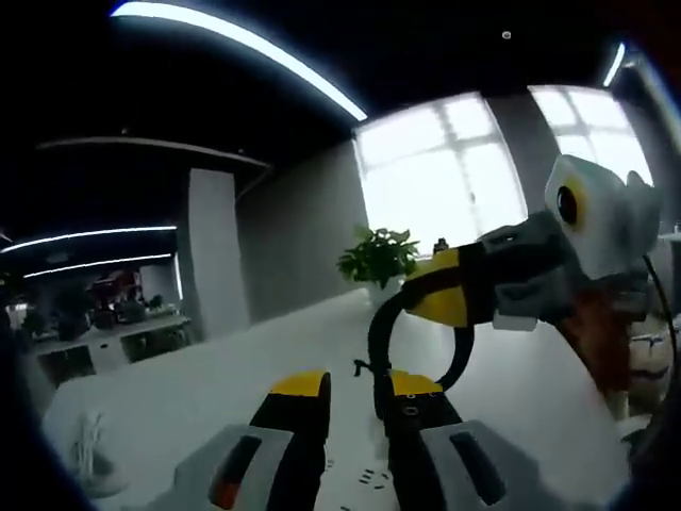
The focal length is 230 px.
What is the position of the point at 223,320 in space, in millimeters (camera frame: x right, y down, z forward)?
(-1561, 628, 2400)

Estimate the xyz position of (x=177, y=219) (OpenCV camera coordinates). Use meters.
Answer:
(-2.418, -0.692, 2.384)

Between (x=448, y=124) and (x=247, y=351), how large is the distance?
264.9cm

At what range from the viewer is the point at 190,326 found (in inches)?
93.77

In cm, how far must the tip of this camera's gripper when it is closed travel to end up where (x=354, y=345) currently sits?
47.7

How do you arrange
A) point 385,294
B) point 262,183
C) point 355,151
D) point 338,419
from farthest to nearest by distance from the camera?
point 262,183, point 355,151, point 385,294, point 338,419

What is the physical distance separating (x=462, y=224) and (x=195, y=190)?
3.12m

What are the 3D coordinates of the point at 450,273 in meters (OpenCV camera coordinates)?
(0.072, 0.002, 0.152)

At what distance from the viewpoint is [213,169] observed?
241.6cm

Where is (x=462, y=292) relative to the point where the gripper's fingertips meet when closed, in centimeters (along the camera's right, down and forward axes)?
(7.9, -3.5, 1.7)

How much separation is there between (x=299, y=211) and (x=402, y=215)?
4.678 ft

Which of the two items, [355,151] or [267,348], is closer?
[267,348]

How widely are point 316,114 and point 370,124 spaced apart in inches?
27.13

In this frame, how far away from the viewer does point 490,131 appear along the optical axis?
5.610ft

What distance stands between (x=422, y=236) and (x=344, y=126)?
68.84 inches

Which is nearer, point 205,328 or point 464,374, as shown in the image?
point 464,374

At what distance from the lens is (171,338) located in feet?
9.55

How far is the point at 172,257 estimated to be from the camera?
4.11 meters

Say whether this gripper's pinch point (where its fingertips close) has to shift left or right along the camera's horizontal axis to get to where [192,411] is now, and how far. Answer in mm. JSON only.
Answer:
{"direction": "left", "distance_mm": 289}

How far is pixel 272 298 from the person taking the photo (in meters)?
3.36

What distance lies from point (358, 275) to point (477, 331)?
2.056ft

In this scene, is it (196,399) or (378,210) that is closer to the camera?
(196,399)

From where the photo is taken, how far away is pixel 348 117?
7.931 ft

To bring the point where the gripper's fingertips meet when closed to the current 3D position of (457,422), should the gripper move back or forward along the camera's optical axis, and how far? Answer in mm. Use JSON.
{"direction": "back", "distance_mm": 66}

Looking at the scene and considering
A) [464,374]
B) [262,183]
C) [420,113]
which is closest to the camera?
[464,374]

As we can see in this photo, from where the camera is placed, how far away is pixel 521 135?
1526 millimetres

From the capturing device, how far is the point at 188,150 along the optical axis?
1815 mm
